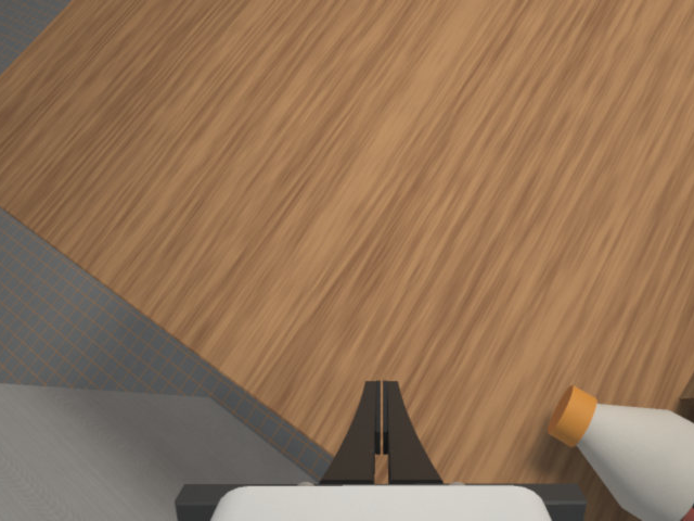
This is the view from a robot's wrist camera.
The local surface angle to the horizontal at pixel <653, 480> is 33°.
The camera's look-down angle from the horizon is 64°.
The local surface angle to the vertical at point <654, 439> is 58°.
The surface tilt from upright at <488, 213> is 90°.
